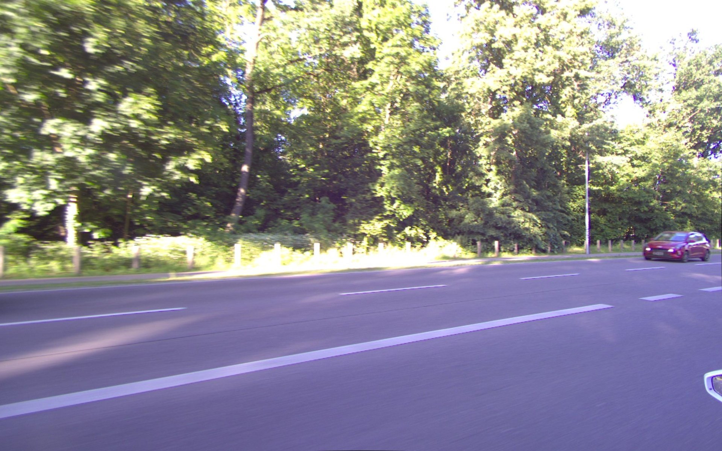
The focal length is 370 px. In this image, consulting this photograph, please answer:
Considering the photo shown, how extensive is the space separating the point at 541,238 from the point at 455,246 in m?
6.54

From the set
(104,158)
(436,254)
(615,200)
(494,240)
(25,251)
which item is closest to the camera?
(25,251)

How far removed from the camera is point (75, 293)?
286 inches

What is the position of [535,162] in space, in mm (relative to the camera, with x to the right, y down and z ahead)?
(11127, -4109, 24041)

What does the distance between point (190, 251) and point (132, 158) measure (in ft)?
11.4

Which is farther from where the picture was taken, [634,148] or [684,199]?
[684,199]

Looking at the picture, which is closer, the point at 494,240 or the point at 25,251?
the point at 25,251

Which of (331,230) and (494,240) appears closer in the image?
(331,230)

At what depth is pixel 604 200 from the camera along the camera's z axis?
1318 inches

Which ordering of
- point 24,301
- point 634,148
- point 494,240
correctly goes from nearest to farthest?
point 24,301, point 494,240, point 634,148

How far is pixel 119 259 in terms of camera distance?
12.6 meters

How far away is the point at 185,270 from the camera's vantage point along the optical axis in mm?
12249

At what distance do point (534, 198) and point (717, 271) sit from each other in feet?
39.5

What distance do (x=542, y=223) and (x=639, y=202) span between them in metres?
13.4

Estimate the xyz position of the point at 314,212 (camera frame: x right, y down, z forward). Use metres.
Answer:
(-2.74, -0.86, 20.75)

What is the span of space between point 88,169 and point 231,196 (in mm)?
11812

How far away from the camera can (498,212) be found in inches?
888

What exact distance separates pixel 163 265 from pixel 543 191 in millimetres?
23141

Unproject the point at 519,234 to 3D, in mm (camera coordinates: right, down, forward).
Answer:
(9694, 368, 23078)

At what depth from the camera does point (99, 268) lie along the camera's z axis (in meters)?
12.2

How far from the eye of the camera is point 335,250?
1803 cm

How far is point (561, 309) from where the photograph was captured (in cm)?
669

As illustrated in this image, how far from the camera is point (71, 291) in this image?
749 centimetres
